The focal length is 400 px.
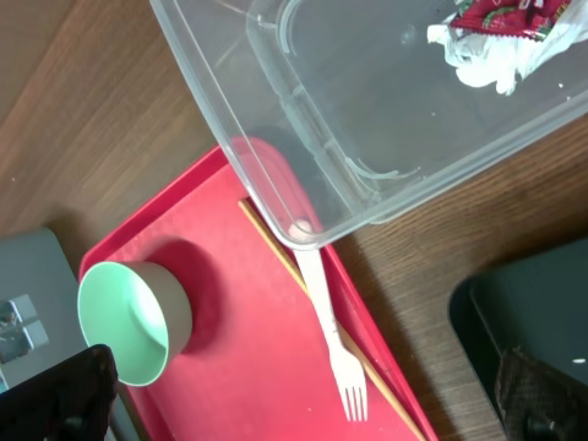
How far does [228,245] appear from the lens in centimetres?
35.2

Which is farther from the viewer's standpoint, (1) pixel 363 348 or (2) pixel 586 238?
(1) pixel 363 348

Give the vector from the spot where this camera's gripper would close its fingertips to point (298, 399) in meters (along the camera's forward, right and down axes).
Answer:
(0.249, 0.001, 0.121)

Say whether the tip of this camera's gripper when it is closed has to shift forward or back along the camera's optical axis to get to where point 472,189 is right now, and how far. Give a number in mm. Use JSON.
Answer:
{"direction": "forward", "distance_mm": 159}

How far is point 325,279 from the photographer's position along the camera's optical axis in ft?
0.991

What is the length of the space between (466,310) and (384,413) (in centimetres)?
11.0

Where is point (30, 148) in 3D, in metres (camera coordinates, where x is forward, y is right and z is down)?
(0.470, -0.308, -0.084)

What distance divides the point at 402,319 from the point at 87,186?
351 mm

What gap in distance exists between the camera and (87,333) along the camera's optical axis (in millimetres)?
391

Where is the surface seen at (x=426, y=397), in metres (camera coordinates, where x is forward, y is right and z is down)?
(0.292, 0.099, 0.132)

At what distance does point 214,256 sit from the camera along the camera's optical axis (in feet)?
1.187

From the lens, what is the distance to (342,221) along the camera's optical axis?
0.947 feet

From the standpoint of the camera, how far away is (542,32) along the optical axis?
0.189 meters

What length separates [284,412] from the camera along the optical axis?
35.4 cm

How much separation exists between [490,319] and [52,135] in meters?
0.469

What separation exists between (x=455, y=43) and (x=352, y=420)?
286 millimetres

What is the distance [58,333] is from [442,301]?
39.6 centimetres

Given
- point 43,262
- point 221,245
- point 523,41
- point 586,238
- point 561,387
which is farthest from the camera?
point 43,262

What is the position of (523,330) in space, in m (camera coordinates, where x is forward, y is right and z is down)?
(0.251, 0.149, 0.071)

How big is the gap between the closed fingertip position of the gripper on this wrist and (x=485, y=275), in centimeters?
20.1

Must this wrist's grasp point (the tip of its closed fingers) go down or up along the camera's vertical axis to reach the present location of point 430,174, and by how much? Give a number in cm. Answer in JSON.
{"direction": "up", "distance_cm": 6.5}

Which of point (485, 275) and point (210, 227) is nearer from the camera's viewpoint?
point (485, 275)

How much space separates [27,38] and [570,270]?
548mm

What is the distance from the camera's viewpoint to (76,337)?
0.445 meters

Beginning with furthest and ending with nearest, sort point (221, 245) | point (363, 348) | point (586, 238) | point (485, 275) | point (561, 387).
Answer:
point (221, 245), point (363, 348), point (485, 275), point (586, 238), point (561, 387)

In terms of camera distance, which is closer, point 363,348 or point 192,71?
point 192,71

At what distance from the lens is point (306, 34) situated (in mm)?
285
